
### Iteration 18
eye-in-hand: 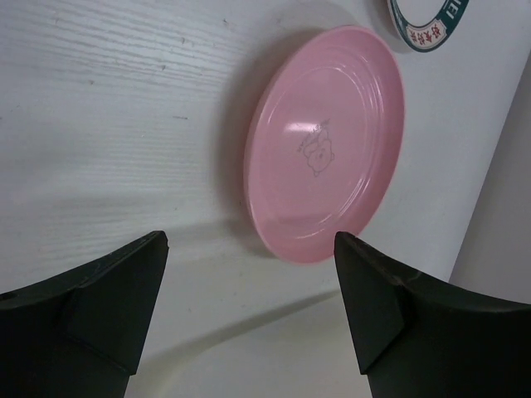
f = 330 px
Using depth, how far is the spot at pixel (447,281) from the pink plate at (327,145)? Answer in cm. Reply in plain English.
approx 62.2 centimetres
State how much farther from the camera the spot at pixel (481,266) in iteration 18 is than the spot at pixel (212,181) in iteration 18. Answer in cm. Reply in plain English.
Around 50.0 centimetres deeper.
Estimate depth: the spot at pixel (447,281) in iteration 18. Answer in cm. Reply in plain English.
Looks like 74.2 centimetres.

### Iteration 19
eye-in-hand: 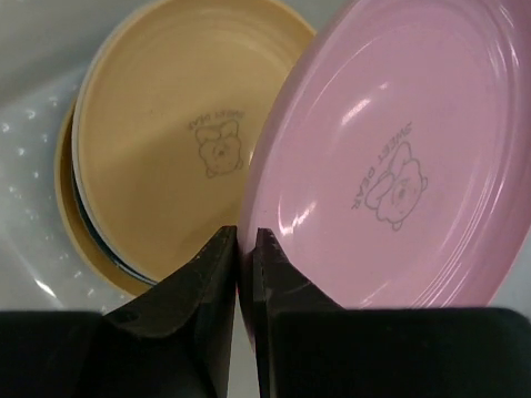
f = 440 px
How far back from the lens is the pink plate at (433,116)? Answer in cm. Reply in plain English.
Estimated at 18.9 centimetres.

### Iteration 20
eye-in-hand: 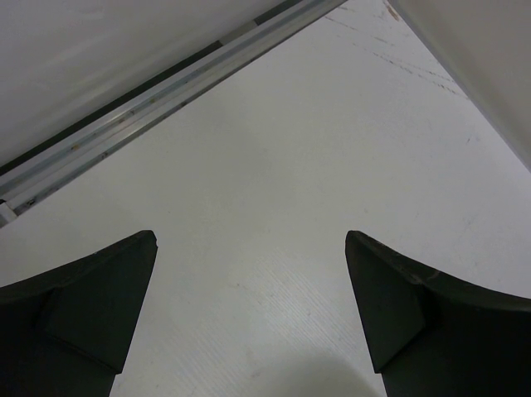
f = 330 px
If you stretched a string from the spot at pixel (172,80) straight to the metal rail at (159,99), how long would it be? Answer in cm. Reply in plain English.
About 3.1 centimetres apart.
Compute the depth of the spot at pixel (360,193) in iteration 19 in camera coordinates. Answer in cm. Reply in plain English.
Roughly 17.8 centimetres from the viewpoint.
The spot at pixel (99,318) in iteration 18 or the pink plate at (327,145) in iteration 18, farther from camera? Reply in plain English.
The pink plate at (327,145) in iteration 18 is further away.
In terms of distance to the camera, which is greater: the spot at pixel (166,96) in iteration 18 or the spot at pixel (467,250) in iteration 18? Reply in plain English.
It would be the spot at pixel (467,250) in iteration 18.
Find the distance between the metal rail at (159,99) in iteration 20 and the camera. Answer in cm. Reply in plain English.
37.5 centimetres, roughly.
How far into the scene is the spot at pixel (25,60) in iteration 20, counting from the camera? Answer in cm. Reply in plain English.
Roughly 27.1 centimetres.
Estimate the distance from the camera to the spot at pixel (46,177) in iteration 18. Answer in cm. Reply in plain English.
The camera is 16.2 centimetres from the spot at pixel (46,177) in iteration 18.
